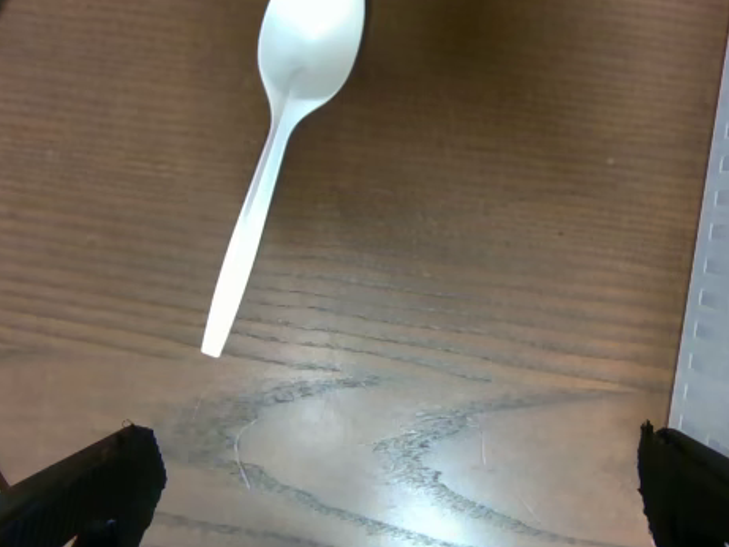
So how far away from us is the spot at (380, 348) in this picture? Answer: The range from the camera to the spot at (380, 348) is 220 mm.
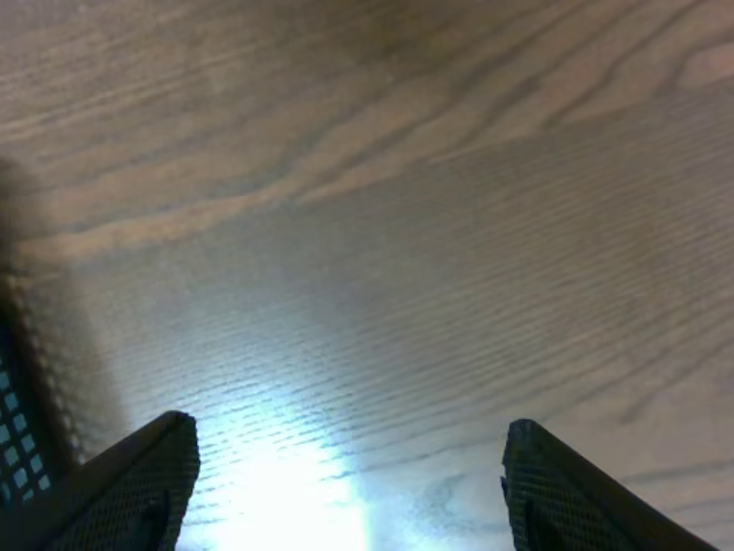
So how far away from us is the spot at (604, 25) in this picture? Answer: The range from the camera to the spot at (604, 25) is 274 mm.
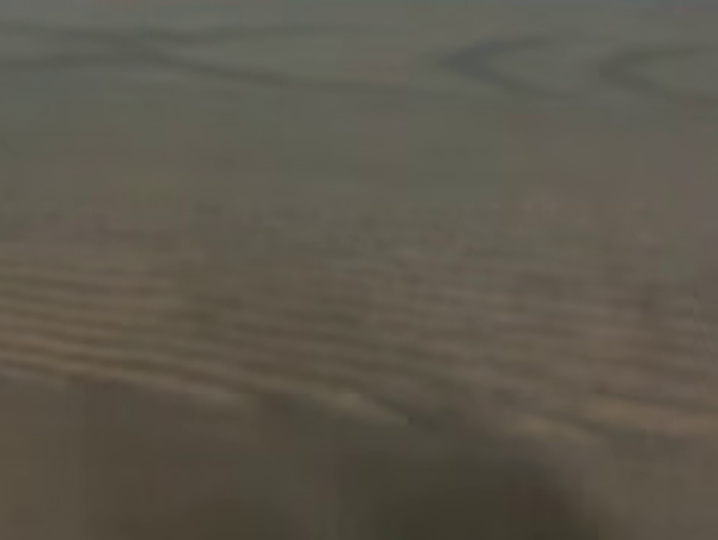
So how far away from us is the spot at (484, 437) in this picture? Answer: The range from the camera to the spot at (484, 437) is 375 mm.
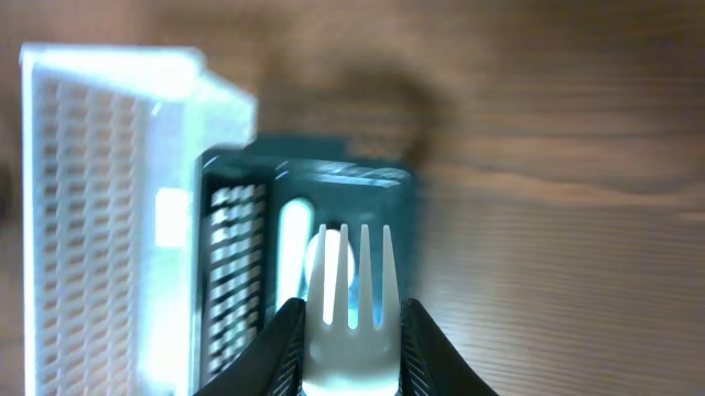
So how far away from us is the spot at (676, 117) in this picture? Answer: The range from the camera to the spot at (676, 117) is 225 mm.
